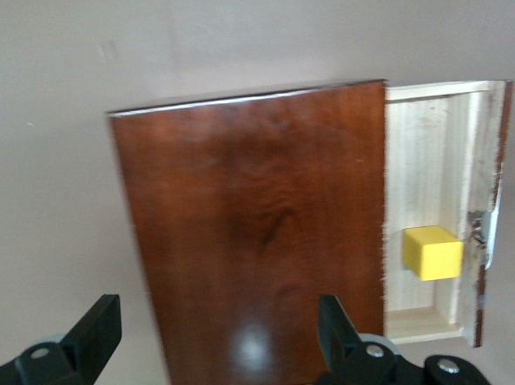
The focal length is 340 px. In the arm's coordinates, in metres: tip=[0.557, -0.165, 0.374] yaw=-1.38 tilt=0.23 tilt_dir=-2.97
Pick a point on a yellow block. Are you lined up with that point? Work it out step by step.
Yellow block: pixel (432, 252)
Going straight down, the gripper lands at: (229, 191)
Error right in the picture ≈ 0.236 m
Error up in the picture ≈ -0.098 m
Picture right, in the arm's axes = (cos(yaw), sin(yaw)) = (cos(-1.38), sin(-1.38)) = (0.190, -0.982)
Picture up, in the arm's axes = (-sin(yaw), cos(yaw)) = (0.982, 0.190)
Move = error right · picture right + error up · picture up = 0.236 · (0.190, -0.982) + (-0.098) · (0.982, 0.190) = (-0.051, -0.250) m
Goal = tip + move = (0.557, -0.165) + (-0.051, -0.250) = (0.506, -0.415) m
Length of the move = √((-0.051)² + (-0.250)²) = 0.255 m
Lined up (within 0.02 m)? 0.255 ≥ 0.02, so no
